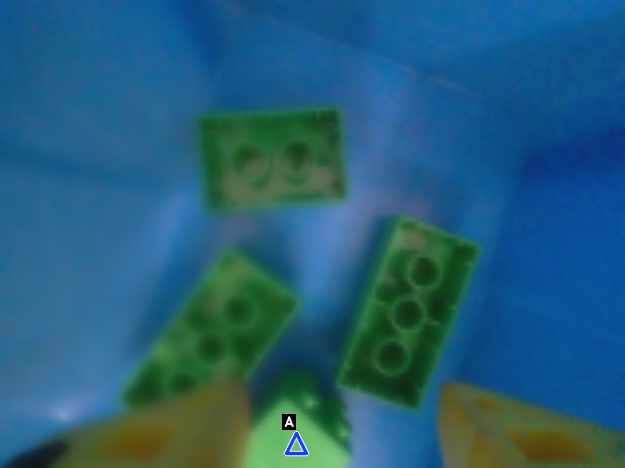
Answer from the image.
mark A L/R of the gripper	Left
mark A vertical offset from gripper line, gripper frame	Down by 4 centimeters
